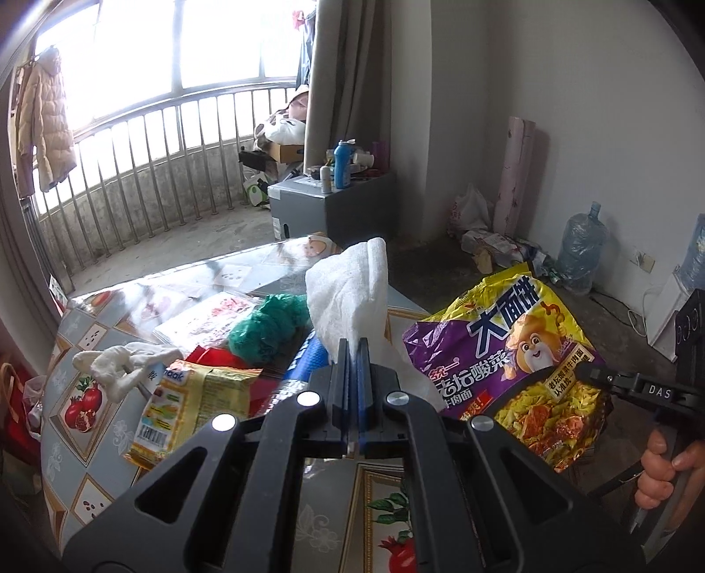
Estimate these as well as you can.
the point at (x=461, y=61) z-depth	39.9 inches
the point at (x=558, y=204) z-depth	48.0 inches
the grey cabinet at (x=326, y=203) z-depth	38.5 inches
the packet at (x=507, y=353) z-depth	8.4 inches
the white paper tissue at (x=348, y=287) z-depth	5.7 inches
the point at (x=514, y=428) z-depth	6.8 inches
